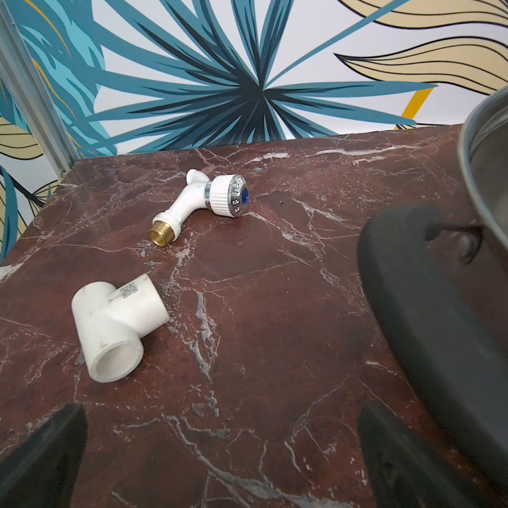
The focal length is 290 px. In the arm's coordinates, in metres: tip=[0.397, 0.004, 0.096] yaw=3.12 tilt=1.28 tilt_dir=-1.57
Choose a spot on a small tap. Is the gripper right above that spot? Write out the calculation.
Small tap: pixel (202, 201)
Going straight down, the gripper lands at: (235, 473)
Offset right in the image: about -0.023 m
Offset up in the image: about 0.208 m
Image right, in the arm's axes = (cos(yaw), sin(yaw)) = (cos(3.12), sin(3.12)) = (-1.000, 0.022)
Image up, in the arm's axes = (-sin(yaw), cos(yaw)) = (-0.022, -1.000)
Move = offset right * image right + offset up * image up = -0.023 * (-1.000, 0.022) + 0.208 * (-0.022, -1.000) = (0.018, -0.209) m
New position = tip + move = (0.397, 0.004) + (0.018, -0.209) = (0.415, -0.205) m
Length of the move = sqrt(0.018^2 + (-0.209)^2) = 0.210 m
Lined up (within 0.02 m)? 0.210 >= 0.02, so no
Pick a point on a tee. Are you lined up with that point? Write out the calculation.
Tee: pixel (120, 326)
Going straight down, the gripper lands at: (235, 473)
Offset right in the image: about -0.071 m
Offset up in the image: about 0.069 m
Image right, in the arm's axes = (cos(yaw), sin(yaw)) = (cos(3.12), sin(3.12)) = (-1.000, 0.022)
Image up, in the arm's axes = (-sin(yaw), cos(yaw)) = (-0.022, -1.000)
Move = offset right * image right + offset up * image up = -0.071 * (-1.000, 0.022) + 0.069 * (-0.022, -1.000) = (0.069, -0.071) m
New position = tip + move = (0.397, 0.004) + (0.069, -0.071) = (0.466, -0.067) m
Length of the move = sqrt(0.069^2 + (-0.071)^2) = 0.099 m
Lined up (within 0.02 m)? 0.099 >= 0.02, so no
